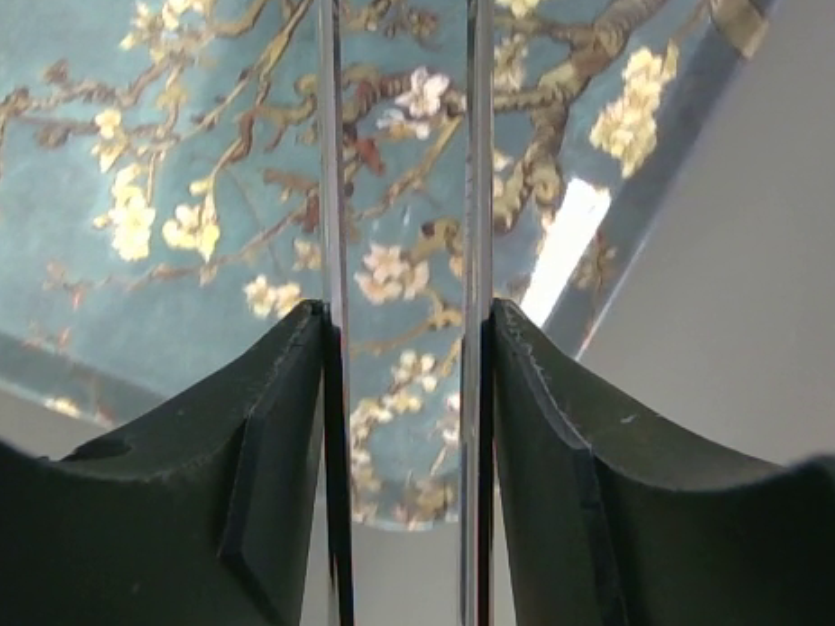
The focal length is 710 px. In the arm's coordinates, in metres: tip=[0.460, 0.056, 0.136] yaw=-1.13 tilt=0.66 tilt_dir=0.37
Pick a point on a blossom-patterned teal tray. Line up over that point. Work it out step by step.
Blossom-patterned teal tray: at (71, 211)
Spot straight below the gripper: (393, 215)
Offset right in the image ≈ -0.116 m
Offset up in the image ≈ 0.002 m
Image right, in the arm's axes = (cos(yaw), sin(yaw)) = (cos(-1.13), sin(-1.13)) = (0.427, -0.904)
Image up, in the arm's axes = (-sin(yaw), cos(yaw)) = (0.904, 0.427)
Move = offset right * image right + offset up * image up = -0.116 * (0.427, -0.904) + 0.002 * (0.904, 0.427) = (-0.048, 0.106) m
Target = tip + move = (0.460, 0.056) + (-0.048, 0.106) = (0.412, 0.162) m
Distance to move = sqrt((-0.048)^2 + 0.106^2) = 0.116 m
Lined up before the move (within 0.02 m)? 0.116 >= 0.02, so no
